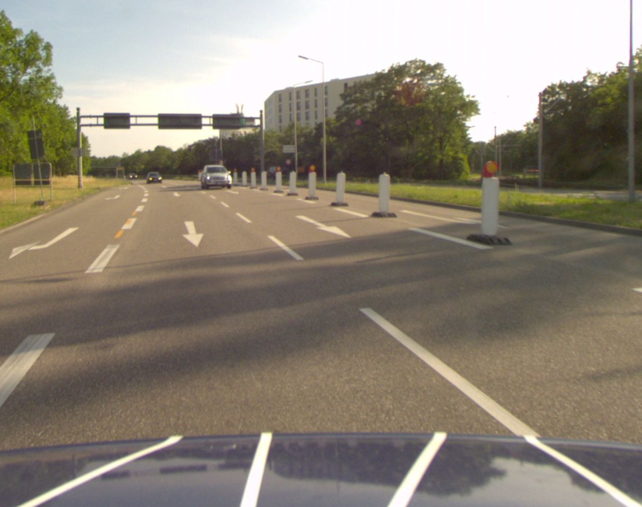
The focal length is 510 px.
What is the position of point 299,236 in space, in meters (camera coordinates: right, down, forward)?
(-0.56, -0.43, 12.02)

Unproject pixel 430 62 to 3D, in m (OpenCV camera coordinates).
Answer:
(11.97, -21.37, 56.51)

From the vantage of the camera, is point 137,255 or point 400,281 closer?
point 400,281

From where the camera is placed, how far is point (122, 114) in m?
45.3

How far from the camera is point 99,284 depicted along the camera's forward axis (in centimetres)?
747

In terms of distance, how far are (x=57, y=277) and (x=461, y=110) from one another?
1929 inches

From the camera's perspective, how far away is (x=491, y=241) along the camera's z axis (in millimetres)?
9820

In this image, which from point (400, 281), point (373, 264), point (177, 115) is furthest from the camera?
point (177, 115)

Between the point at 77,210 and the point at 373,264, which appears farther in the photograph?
the point at 77,210

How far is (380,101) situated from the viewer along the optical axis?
57.8m

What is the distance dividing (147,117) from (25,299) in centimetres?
4332

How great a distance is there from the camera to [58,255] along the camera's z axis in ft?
32.8

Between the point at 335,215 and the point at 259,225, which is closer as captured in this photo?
the point at 259,225

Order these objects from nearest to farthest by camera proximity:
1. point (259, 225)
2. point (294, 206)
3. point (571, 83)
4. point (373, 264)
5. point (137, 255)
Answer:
point (373, 264) → point (137, 255) → point (259, 225) → point (294, 206) → point (571, 83)

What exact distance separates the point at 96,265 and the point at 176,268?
5.07 ft

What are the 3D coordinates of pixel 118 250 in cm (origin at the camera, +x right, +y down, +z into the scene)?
(-429, -6, 1048)

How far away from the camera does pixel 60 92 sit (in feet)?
81.7

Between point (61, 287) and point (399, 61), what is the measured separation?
53.5m

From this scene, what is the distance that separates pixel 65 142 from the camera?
64.9 metres

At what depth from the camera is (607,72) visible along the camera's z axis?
49.1 metres

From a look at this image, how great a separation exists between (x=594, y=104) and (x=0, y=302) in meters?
50.5

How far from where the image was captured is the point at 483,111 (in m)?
56.8

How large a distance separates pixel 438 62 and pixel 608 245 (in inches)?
1894
